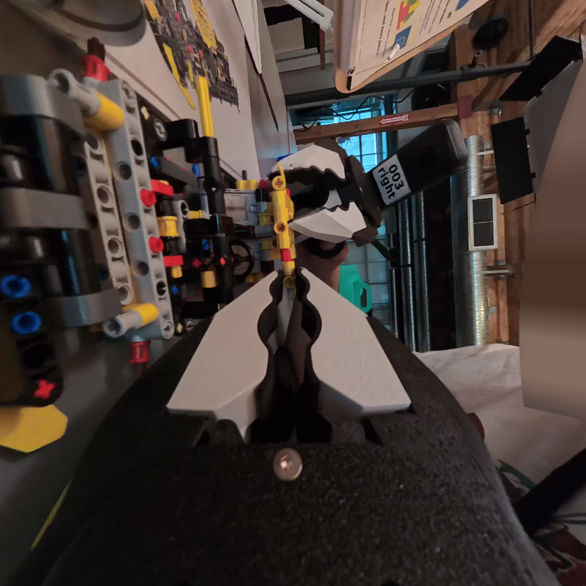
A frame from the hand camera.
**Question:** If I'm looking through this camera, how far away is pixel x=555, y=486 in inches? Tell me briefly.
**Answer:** From the lens, pixel x=555, y=486 is about 7.8 in away.

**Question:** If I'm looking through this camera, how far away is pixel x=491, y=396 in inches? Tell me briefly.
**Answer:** From the lens, pixel x=491, y=396 is about 11.4 in away.

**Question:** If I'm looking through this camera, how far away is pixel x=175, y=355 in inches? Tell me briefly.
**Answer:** From the lens, pixel x=175, y=355 is about 3.1 in away.

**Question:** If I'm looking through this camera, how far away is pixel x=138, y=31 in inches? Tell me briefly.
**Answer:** From the lens, pixel x=138, y=31 is about 3.4 in away.

